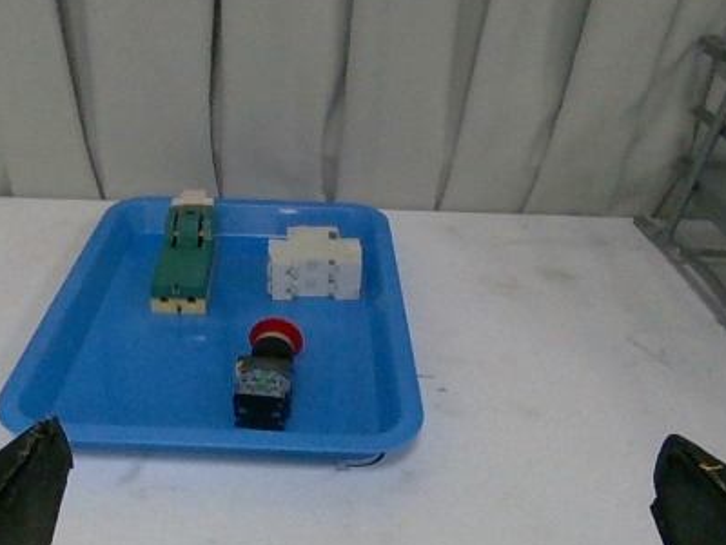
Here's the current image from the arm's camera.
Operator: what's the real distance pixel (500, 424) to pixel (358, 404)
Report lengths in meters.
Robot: 0.094
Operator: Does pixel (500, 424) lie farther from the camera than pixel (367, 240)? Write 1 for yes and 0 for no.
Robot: 0
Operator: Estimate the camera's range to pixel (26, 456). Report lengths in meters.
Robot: 0.084
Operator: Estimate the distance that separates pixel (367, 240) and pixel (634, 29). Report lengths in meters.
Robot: 0.292
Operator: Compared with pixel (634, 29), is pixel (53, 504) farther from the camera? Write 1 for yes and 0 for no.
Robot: 0
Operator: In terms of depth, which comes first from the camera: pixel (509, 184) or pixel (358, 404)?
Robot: pixel (358, 404)
